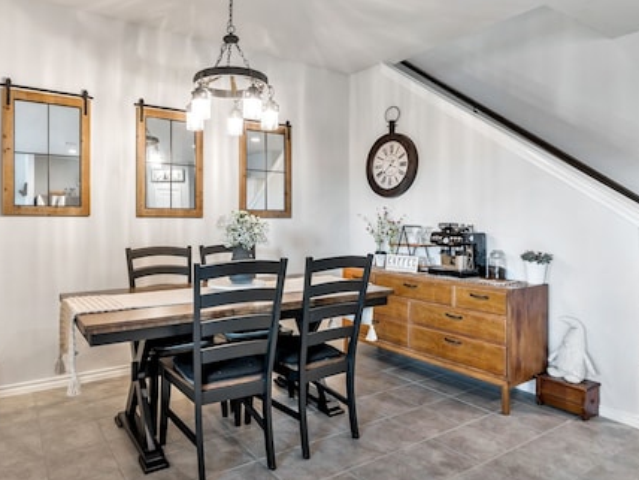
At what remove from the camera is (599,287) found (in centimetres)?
321

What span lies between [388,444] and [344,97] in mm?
3532

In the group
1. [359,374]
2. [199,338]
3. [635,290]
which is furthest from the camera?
[359,374]

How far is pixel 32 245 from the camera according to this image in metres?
3.09

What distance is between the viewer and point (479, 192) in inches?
154

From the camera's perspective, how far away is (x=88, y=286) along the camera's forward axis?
3.36 m

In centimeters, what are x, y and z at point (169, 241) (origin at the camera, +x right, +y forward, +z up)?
(-125, 375, -1)

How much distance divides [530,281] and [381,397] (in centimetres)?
132

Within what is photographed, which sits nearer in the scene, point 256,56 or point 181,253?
point 181,253

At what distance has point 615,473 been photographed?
2.48 meters

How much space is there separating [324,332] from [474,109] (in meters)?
3.00

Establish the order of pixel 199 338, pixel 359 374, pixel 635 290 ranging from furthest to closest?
pixel 359 374
pixel 635 290
pixel 199 338

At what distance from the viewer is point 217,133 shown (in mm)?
4043

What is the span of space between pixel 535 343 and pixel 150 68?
352 cm

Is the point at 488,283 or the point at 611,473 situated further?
the point at 488,283

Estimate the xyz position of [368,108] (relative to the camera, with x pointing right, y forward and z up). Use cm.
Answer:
(48, 483, 136)

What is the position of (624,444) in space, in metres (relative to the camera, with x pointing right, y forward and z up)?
(1.64, 2.79, -1.11)

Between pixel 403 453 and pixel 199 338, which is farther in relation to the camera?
pixel 403 453

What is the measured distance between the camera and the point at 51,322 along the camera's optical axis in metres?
3.20

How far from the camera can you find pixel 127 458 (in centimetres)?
233

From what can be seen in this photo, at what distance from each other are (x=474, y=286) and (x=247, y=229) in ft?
5.34

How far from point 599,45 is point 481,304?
245 centimetres

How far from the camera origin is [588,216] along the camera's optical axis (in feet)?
10.6
